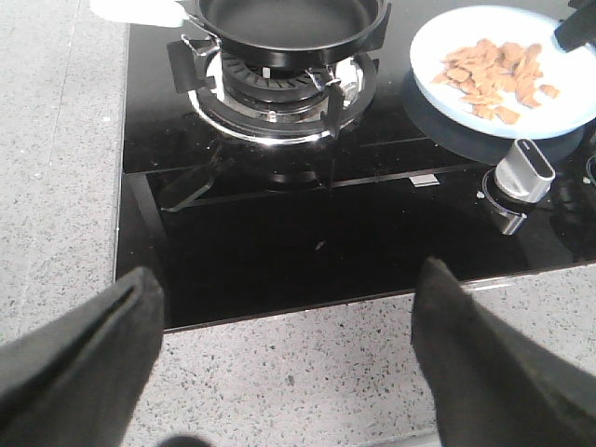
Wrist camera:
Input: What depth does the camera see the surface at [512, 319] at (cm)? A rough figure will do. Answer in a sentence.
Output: Seen from the camera, the surface at [512, 319] lies at a depth of 31 centimeters.
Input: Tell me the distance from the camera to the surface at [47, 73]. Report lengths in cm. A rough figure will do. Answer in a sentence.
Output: From the viewpoint of this photo, the surface at [47, 73] is 46 centimeters away.
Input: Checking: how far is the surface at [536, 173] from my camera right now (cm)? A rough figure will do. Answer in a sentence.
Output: In this image, the depth of the surface at [536, 173] is roughly 34 centimeters.
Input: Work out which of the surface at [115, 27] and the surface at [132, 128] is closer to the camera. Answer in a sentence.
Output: Depth-wise, of the surface at [115, 27] and the surface at [132, 128], the nearer is the surface at [132, 128].
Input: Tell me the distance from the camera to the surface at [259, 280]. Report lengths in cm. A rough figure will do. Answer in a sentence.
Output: The z-distance from the camera to the surface at [259, 280] is 32 centimeters.
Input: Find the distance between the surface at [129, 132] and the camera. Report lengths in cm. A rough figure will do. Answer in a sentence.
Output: From the viewpoint of this photo, the surface at [129, 132] is 41 centimeters away.
